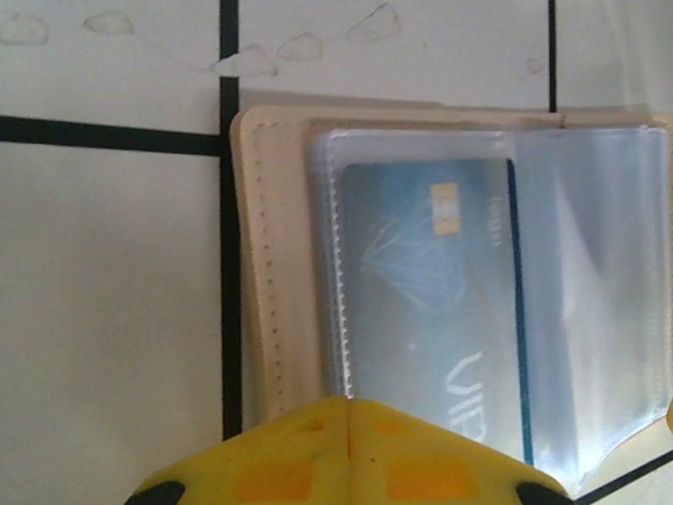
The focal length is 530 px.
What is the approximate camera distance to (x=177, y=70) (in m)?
0.09

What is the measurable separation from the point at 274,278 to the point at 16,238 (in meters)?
0.04

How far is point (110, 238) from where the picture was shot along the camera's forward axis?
0.09 m

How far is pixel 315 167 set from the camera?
0.325ft

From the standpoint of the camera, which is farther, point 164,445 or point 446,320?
point 446,320

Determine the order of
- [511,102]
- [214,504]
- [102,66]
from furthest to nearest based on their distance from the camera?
[511,102] > [102,66] > [214,504]

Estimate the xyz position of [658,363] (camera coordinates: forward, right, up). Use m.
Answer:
(0.177, 0.107, -0.037)

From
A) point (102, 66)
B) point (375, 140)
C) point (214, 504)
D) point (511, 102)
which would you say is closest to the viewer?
point (214, 504)

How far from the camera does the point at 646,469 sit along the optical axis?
18.9 centimetres

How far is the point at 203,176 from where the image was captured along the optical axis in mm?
94

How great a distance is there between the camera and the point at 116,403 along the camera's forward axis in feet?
0.29

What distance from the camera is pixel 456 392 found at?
117 millimetres

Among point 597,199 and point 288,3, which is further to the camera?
point 597,199

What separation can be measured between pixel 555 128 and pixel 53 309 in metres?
0.13

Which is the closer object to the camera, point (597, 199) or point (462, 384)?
point (462, 384)

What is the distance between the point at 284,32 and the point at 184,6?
0.78 inches

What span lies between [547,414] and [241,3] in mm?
122

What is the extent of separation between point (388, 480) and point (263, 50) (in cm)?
7.7

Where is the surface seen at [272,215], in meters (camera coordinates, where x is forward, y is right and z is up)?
(0.099, -0.012, 0.007)

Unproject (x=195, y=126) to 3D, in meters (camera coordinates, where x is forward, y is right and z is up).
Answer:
(0.093, -0.025, 0.022)

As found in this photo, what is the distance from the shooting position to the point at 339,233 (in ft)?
0.33

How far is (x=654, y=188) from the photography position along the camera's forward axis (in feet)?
0.57

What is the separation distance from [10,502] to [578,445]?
0.448 ft
